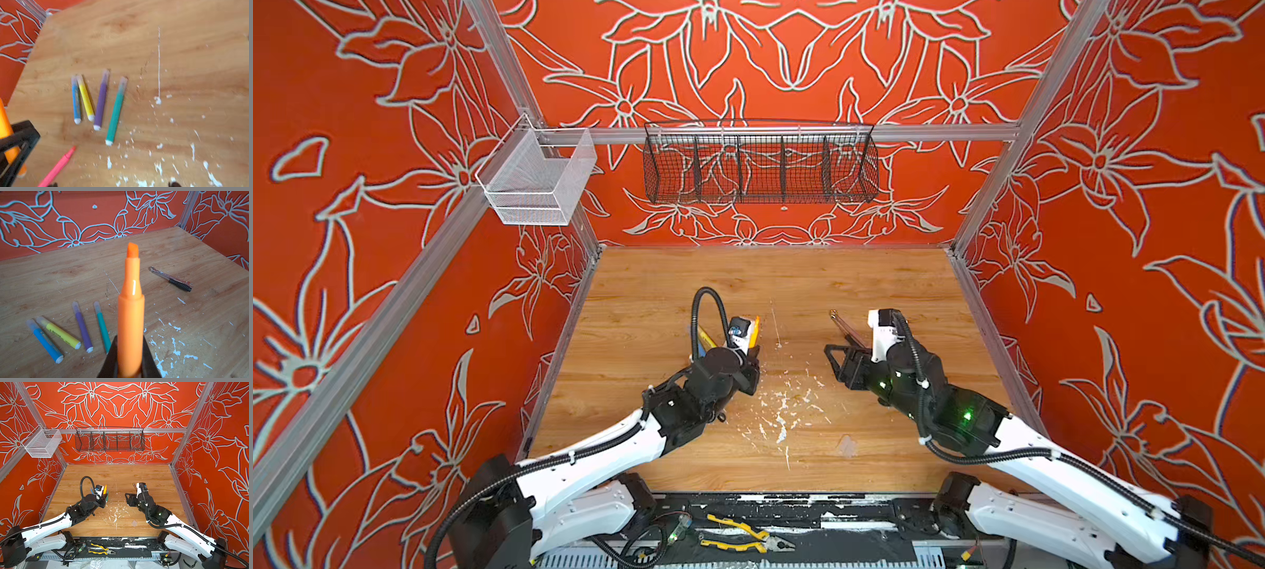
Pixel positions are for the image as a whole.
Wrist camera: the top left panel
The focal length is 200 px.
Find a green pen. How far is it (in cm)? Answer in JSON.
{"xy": [115, 113], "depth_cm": 39.9}
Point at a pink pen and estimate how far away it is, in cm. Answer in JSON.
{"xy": [55, 170], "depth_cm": 42.6}
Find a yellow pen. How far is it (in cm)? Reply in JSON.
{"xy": [86, 99], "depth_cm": 46.4}
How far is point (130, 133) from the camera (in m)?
0.371
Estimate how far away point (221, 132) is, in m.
0.287
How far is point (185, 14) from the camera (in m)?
0.424
